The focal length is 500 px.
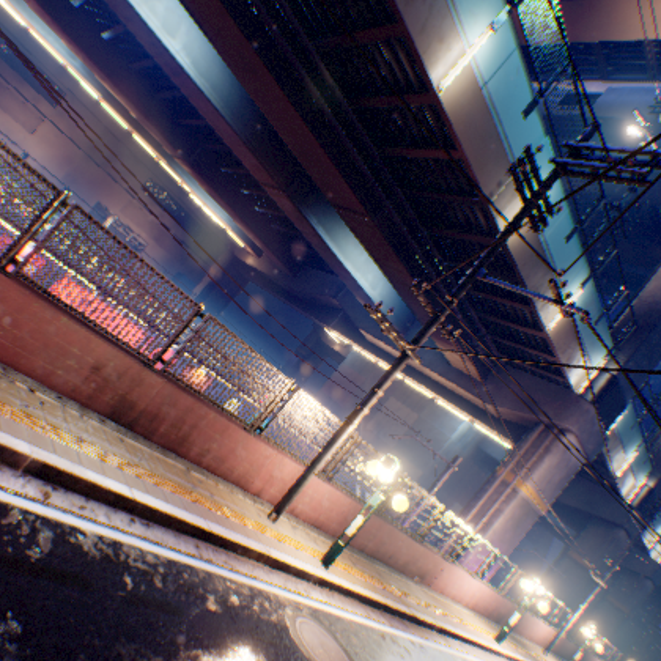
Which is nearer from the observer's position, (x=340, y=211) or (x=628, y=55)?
(x=340, y=211)

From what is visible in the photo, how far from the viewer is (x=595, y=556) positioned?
3074cm

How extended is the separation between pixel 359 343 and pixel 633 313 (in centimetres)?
1414

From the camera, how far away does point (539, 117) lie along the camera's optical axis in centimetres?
1407

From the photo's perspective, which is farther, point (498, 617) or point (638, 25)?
point (638, 25)

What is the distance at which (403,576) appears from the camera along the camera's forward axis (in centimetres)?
1430

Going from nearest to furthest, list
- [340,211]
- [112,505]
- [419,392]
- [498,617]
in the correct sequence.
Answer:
[112,505] < [340,211] < [498,617] < [419,392]

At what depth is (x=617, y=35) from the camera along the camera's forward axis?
2381cm

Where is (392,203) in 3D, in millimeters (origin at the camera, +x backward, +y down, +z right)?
(-16826, -4128, 1944)

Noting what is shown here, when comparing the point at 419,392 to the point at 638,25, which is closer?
the point at 638,25

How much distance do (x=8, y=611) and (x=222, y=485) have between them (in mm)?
5704

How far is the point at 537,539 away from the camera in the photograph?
80519 millimetres

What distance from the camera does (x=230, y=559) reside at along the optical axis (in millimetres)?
6926

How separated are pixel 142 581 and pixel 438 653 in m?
8.55

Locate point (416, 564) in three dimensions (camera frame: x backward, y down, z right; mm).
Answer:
(-14764, 6795, 2419)

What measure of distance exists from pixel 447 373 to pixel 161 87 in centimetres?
2069

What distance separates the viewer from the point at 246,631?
5.57 m

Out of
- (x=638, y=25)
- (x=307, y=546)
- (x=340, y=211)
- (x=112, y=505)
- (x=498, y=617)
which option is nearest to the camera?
(x=112, y=505)

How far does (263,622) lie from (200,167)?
2749 centimetres

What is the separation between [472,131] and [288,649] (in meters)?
11.8

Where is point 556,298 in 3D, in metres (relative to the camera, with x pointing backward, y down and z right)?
(-8.85, -0.53, 3.73)

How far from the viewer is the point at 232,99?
17.8m

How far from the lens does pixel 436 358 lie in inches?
1030
